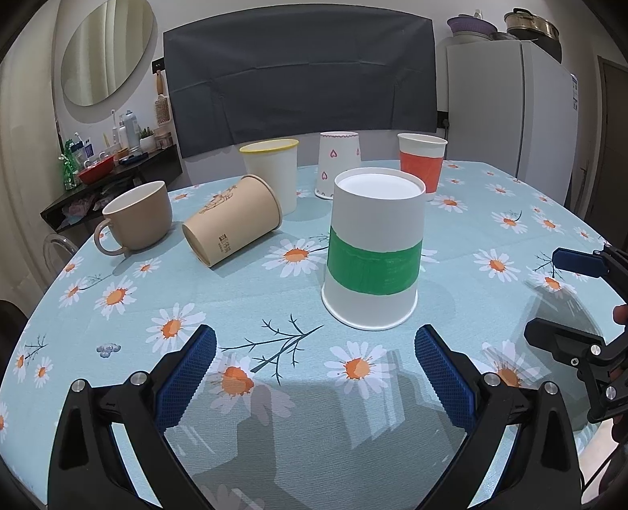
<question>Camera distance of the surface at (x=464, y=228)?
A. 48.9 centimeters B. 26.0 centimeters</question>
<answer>B</answer>
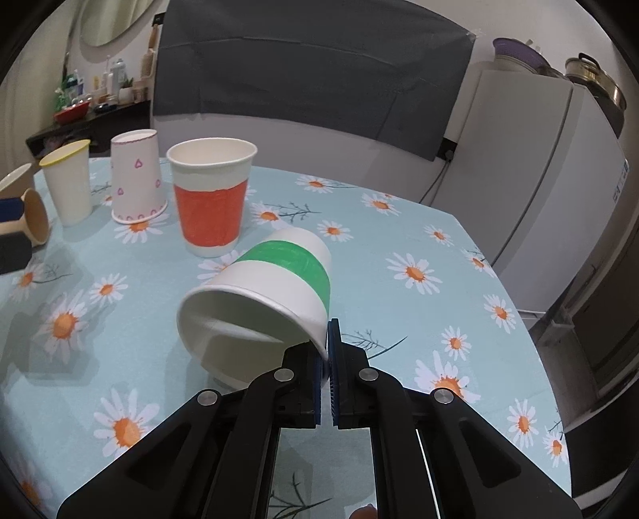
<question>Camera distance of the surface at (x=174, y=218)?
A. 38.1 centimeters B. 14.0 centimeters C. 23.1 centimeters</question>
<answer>C</answer>
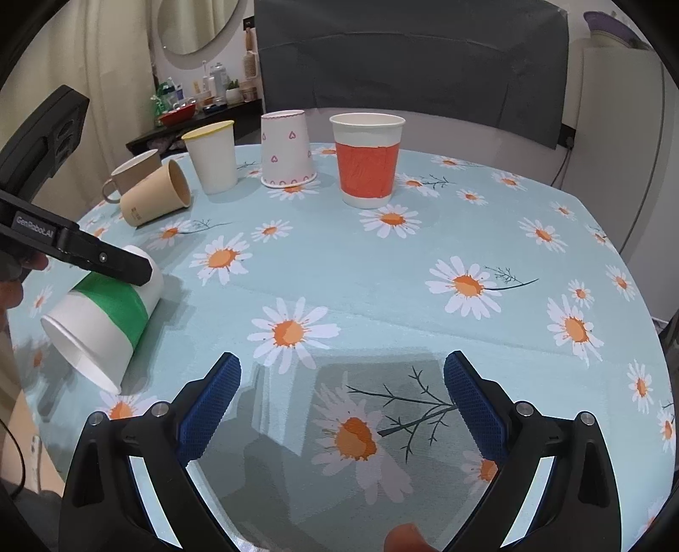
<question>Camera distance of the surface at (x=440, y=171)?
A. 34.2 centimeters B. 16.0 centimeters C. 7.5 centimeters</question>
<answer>A</answer>
